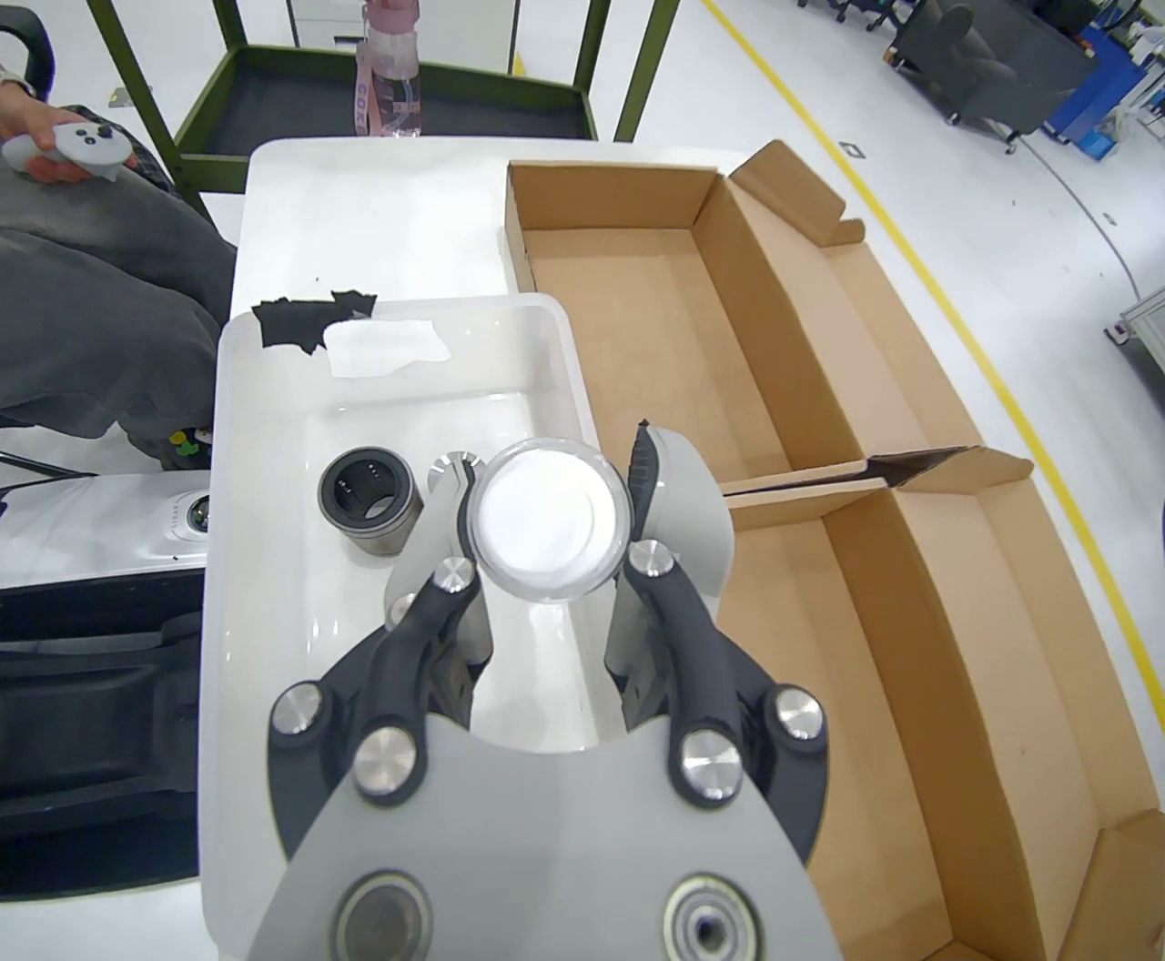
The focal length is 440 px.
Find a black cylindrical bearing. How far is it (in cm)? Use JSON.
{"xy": [369, 501], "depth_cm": 28.8}
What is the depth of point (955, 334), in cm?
148.0
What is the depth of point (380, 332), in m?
0.271
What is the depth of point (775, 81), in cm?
201.9
